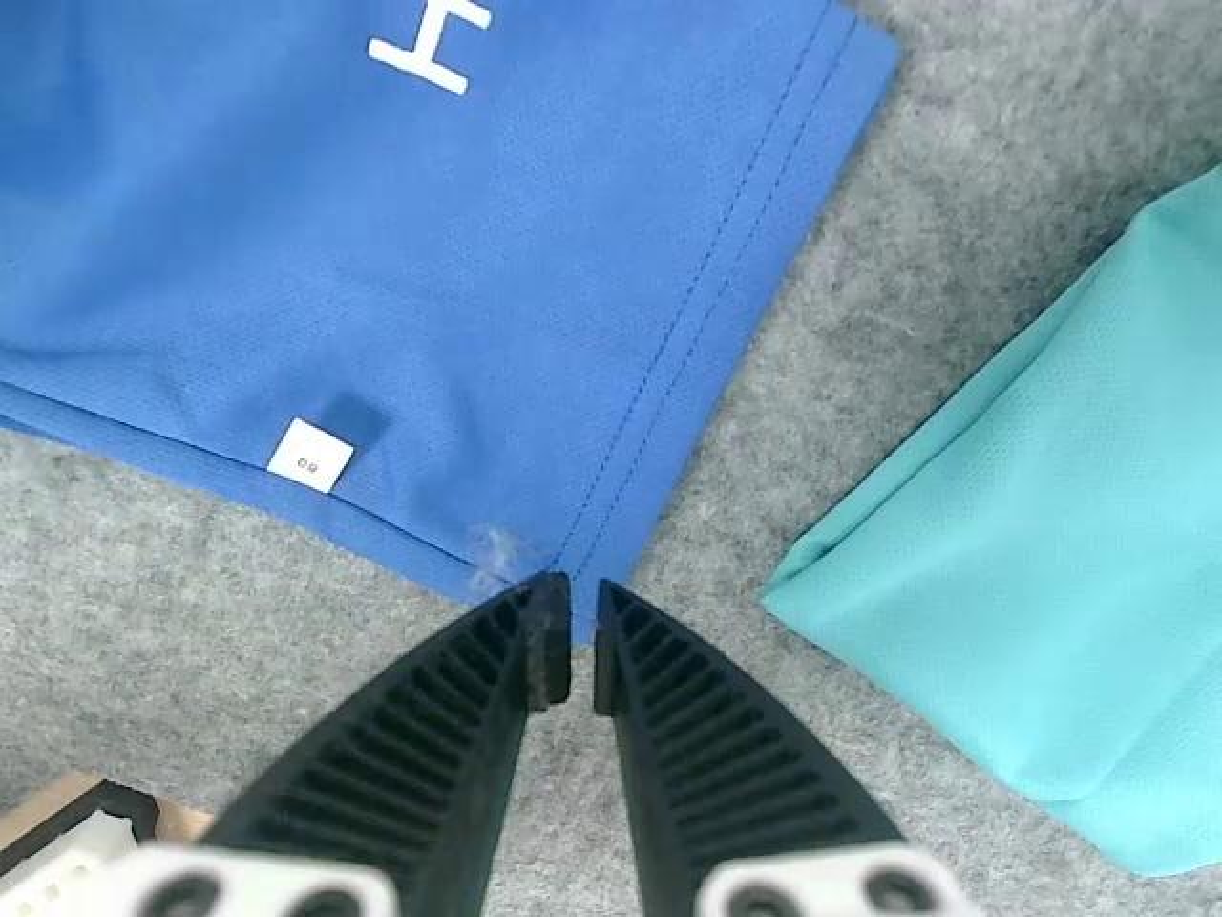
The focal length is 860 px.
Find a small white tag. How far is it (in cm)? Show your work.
Pixel: (312, 457)
Edge pixels: (299, 482), (324, 432)
Size in the image = sqrt((324 - 299)**2 + (482 - 432)**2) = 56 px
Physical size ~ 1.3 cm
Distance from the camera = focal length * physical size / size in the image = 860 * 1.3 / 56 = 20.0 cm
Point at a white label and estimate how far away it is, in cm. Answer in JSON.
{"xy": [417, 62], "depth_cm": 17.6}
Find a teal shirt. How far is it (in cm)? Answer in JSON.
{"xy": [1020, 574], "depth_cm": 20.0}
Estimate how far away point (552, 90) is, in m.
0.18
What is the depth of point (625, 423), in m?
0.21
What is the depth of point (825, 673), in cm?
23.5
